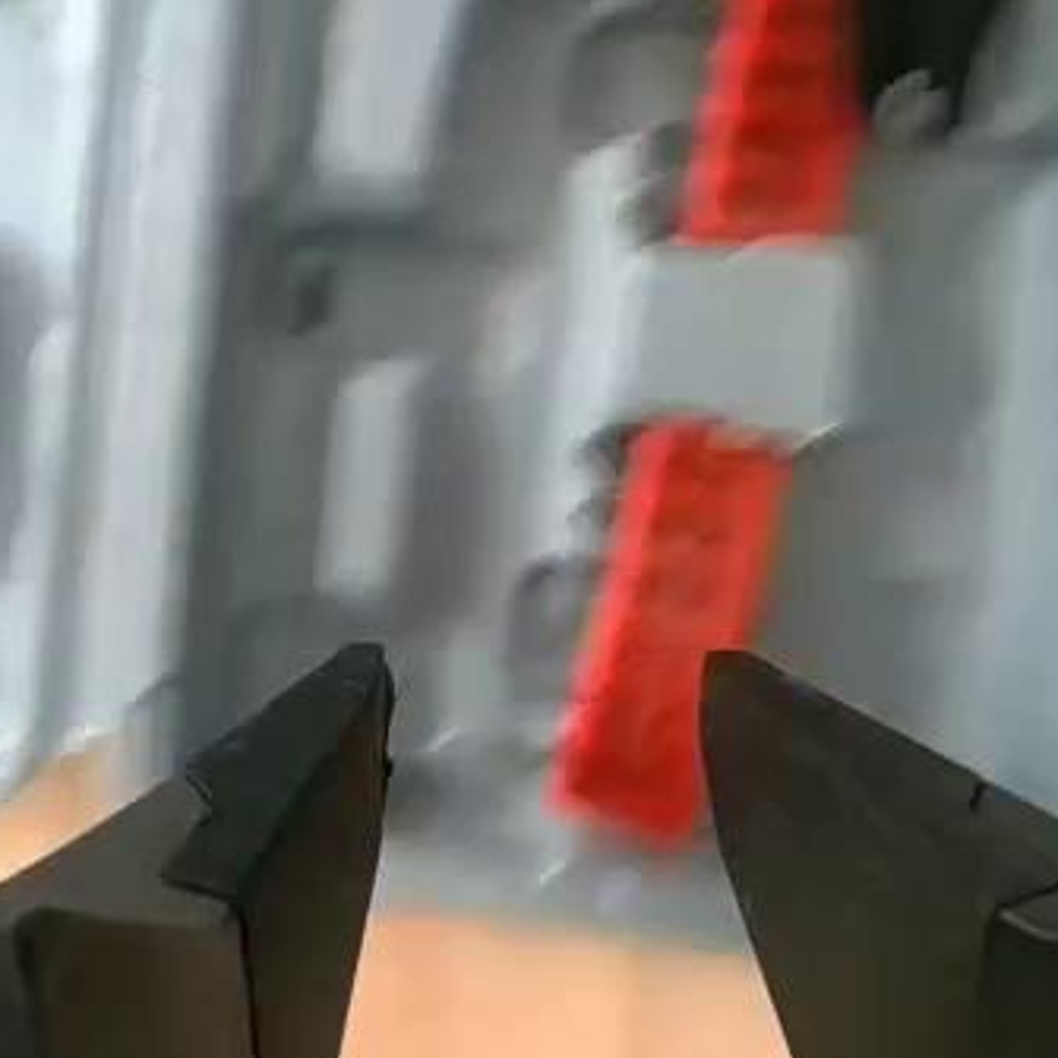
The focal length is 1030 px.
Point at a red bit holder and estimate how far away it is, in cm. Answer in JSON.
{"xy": [709, 475], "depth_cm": 12.9}
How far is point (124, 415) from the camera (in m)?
0.15
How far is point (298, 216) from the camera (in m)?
0.15
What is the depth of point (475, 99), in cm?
14.4
